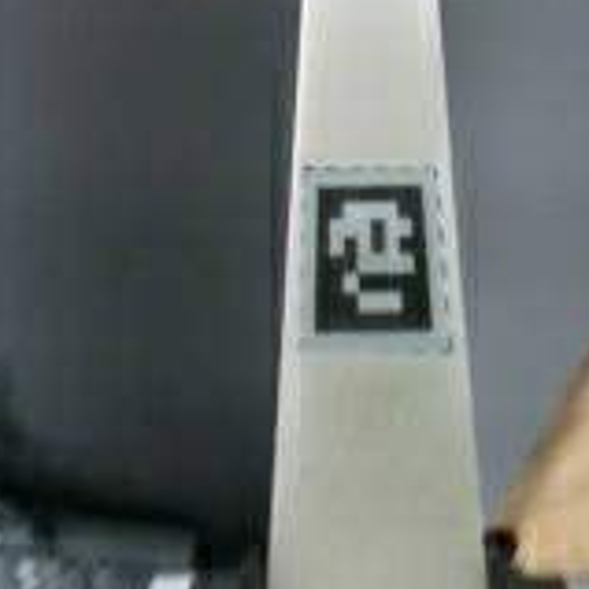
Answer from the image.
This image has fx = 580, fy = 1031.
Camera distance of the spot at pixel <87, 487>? 18 inches
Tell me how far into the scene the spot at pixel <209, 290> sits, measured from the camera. 14 inches
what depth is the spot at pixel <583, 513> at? 78 inches
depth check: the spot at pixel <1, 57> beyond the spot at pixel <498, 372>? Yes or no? no
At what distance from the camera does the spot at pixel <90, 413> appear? 16 inches
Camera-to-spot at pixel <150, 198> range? 13 inches
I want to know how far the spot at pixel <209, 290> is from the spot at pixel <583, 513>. 78 inches
